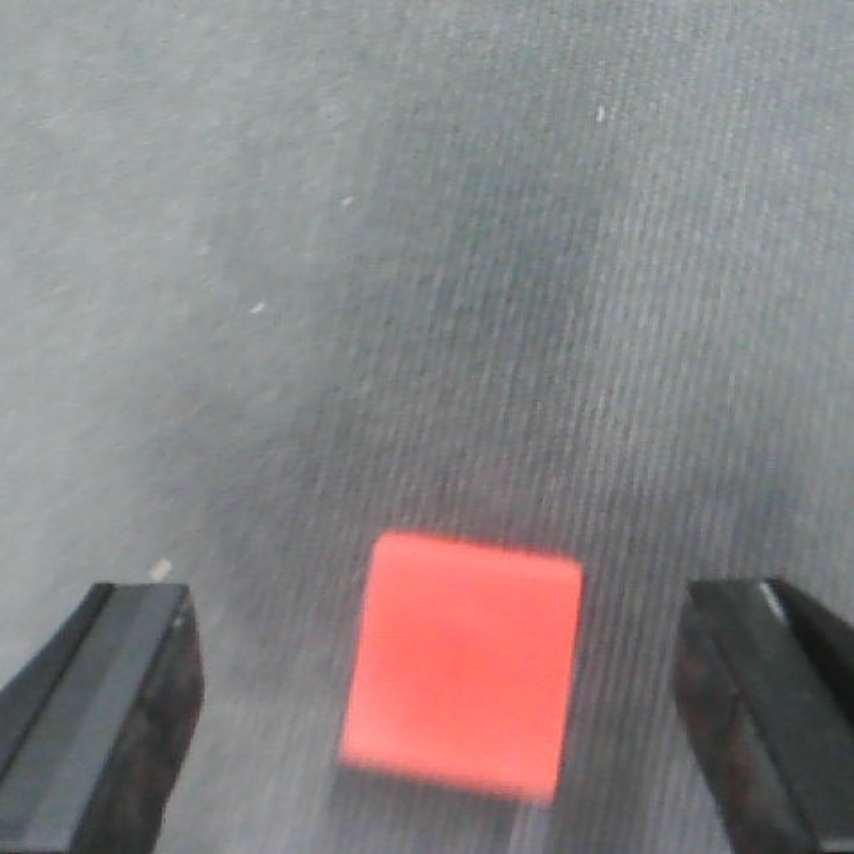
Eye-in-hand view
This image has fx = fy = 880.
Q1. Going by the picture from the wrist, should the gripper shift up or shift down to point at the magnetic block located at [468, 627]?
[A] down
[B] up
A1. [A] down

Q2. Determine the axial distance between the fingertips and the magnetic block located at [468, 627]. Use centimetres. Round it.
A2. 2 cm.

